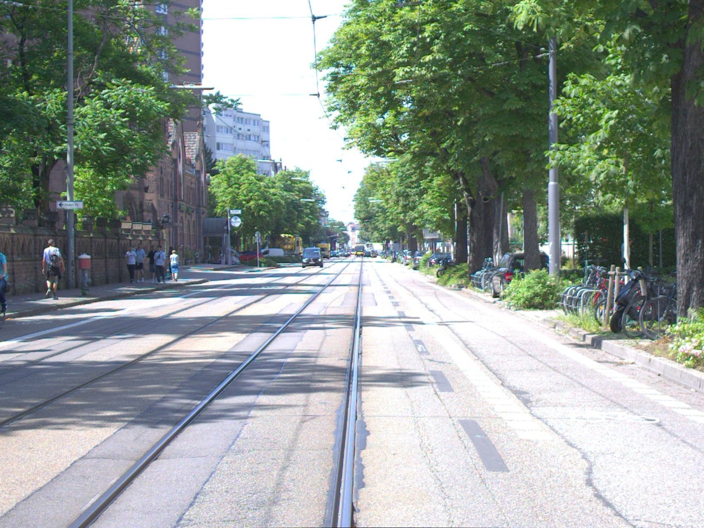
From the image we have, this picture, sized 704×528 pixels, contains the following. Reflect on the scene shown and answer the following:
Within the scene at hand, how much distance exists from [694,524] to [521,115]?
3294 cm

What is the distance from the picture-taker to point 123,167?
2565 inches

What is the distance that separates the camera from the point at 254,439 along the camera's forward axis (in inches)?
483

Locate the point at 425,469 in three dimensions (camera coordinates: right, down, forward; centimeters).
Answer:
(52, 143, 1059)

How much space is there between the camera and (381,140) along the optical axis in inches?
2766

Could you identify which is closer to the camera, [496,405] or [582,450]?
[582,450]

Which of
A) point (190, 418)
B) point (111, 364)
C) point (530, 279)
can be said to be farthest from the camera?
point (530, 279)

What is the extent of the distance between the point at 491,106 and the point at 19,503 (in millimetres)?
32614

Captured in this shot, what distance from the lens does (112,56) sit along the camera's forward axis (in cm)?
6352

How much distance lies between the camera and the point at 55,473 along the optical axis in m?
10.4

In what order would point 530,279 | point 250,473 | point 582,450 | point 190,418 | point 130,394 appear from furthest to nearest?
point 530,279, point 130,394, point 190,418, point 582,450, point 250,473

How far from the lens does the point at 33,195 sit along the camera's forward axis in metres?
56.6

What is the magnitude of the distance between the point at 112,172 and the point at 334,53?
1135 cm

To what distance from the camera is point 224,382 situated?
1770cm

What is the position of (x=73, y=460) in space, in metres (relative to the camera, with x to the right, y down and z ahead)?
(-2.04, 1.43, 11.10)

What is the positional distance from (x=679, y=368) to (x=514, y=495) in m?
9.92

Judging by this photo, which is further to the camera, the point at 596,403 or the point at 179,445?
the point at 596,403

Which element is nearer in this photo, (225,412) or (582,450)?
(582,450)

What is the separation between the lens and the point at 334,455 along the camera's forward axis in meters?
11.3

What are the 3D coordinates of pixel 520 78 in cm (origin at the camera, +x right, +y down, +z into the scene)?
(477, -521, 4245)

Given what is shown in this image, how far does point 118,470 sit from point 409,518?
9.40 ft

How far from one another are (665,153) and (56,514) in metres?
19.8

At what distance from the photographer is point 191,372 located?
1909cm
